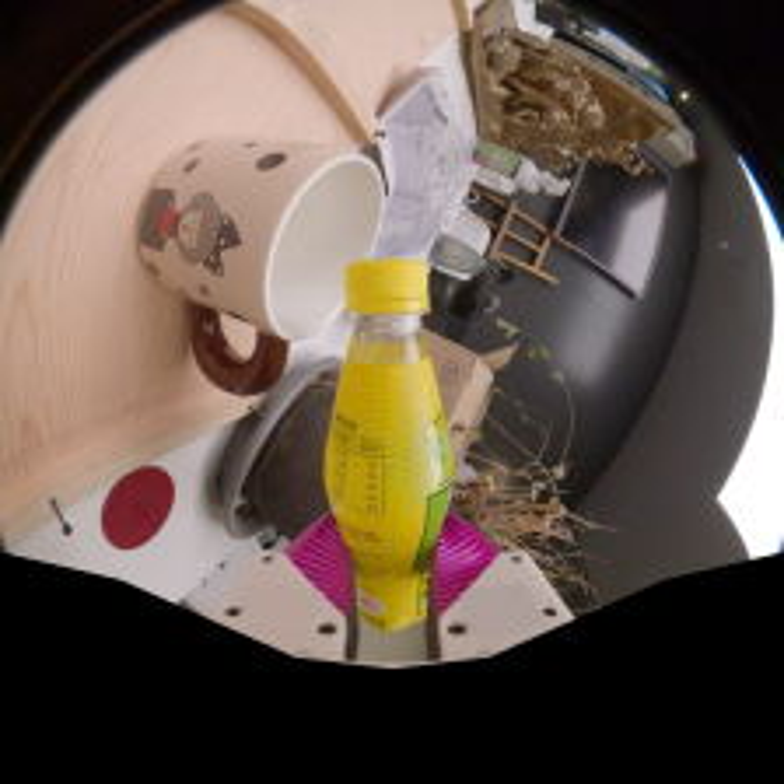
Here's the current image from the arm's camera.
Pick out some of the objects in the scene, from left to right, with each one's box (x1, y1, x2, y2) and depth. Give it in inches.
1. white mug: [136, 136, 385, 396], 3.0 in
2. cardboard box: [424, 329, 494, 466], 24.6 in
3. wooden stool: [472, 186, 560, 284], 73.8 in

